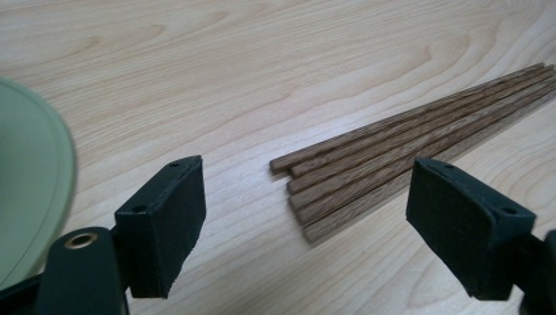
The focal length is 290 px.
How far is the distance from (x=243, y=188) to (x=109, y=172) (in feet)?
0.213

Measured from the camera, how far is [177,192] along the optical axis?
0.248 feet

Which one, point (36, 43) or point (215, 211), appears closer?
point (215, 211)

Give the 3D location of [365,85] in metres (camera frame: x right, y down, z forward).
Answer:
(0.060, -0.049, 0.195)

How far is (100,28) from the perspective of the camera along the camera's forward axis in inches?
7.50

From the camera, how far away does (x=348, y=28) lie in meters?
0.230

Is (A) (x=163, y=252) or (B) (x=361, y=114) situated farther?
(B) (x=361, y=114)

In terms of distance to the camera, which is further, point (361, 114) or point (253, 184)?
point (361, 114)

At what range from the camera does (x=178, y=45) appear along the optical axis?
0.192 m

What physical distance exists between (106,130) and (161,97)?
0.114ft

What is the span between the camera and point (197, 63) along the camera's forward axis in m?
0.185

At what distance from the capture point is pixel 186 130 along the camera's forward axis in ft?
0.512

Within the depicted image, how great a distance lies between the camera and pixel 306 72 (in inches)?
7.65

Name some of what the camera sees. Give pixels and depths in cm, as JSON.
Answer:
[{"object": "chopsticks", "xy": [400, 148], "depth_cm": 16.4}]

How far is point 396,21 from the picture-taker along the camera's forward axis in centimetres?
24.5

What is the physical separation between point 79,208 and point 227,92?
0.322 feet

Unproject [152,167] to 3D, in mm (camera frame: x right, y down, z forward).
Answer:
(-63, 5, 141)

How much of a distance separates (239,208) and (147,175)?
4.8 cm
